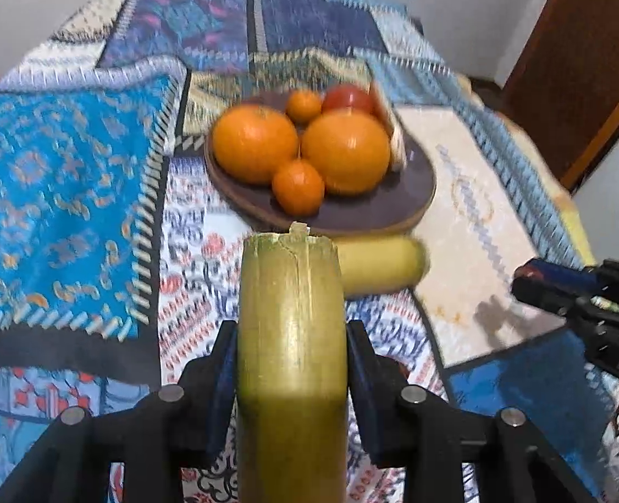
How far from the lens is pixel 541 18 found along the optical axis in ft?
4.283

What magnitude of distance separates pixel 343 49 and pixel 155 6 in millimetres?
284

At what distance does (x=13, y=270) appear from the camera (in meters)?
0.167

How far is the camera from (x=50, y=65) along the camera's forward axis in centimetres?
26.9

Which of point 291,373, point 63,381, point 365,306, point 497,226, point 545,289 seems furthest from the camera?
point 497,226

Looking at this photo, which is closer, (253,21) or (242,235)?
(242,235)

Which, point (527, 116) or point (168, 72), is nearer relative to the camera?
point (168, 72)

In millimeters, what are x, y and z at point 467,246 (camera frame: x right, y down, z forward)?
(135, -4, 267)

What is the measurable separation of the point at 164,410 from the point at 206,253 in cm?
15.2

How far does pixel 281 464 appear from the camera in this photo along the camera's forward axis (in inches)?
3.33

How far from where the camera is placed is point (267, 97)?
0.307m

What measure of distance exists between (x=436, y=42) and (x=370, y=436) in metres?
1.967

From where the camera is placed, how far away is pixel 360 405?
0.085 meters

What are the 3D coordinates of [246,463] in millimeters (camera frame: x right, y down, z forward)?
(-19, 66, 88)

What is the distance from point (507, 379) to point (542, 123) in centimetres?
209.4

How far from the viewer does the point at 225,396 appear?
0.278 feet

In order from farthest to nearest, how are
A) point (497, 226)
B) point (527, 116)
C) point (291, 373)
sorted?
point (527, 116) > point (497, 226) > point (291, 373)

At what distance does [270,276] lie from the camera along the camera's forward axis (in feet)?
0.347

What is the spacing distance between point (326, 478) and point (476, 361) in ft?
0.525

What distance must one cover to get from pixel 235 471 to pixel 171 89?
321mm

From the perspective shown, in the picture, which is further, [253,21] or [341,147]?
[253,21]

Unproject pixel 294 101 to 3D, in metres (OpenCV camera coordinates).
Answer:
(-0.013, -0.141, 0.296)

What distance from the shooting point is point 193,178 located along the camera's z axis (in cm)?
24.0
